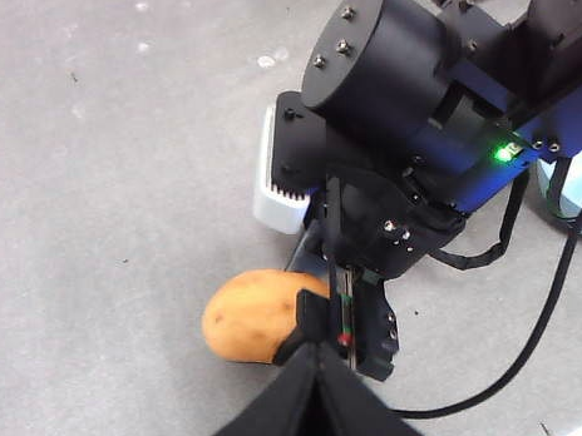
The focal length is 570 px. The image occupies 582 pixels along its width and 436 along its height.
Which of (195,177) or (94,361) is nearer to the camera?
(94,361)

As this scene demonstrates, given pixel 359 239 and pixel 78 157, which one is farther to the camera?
pixel 78 157

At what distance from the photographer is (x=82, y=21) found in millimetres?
645

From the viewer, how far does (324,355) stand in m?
0.121

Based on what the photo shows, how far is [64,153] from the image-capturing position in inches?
20.98

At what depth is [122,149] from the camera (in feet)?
1.728

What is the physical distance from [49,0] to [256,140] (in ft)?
1.120

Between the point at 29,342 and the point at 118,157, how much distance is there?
180 millimetres

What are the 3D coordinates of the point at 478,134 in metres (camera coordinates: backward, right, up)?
(-0.242, 0.080, 0.036)

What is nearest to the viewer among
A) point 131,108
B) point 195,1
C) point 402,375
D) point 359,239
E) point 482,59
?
point 482,59

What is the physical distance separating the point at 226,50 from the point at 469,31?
39.5 centimetres

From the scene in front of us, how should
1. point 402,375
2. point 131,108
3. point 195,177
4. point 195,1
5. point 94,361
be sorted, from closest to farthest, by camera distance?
1. point 402,375
2. point 94,361
3. point 195,177
4. point 131,108
5. point 195,1

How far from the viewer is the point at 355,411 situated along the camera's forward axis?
0.308ft

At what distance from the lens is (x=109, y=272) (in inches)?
17.75

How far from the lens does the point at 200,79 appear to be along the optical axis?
0.571 meters

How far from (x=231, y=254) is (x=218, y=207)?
0.050 meters

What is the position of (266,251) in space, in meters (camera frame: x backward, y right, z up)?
(-0.444, -0.019, -0.026)

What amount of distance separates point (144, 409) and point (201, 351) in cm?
5.2

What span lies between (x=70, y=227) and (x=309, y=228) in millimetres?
254

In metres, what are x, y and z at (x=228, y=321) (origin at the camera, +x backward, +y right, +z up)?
(-0.315, -0.034, -0.057)

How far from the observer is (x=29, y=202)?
1.650 ft

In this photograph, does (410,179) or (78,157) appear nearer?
(410,179)

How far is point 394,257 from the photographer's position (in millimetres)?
294
